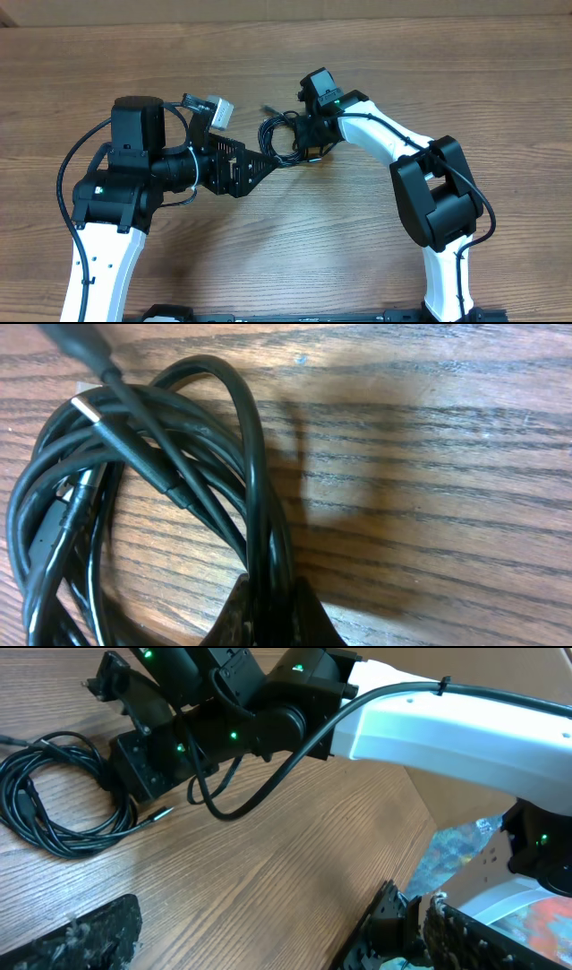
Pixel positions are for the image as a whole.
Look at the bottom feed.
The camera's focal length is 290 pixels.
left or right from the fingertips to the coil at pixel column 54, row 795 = Left
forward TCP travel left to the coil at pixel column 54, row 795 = 22cm
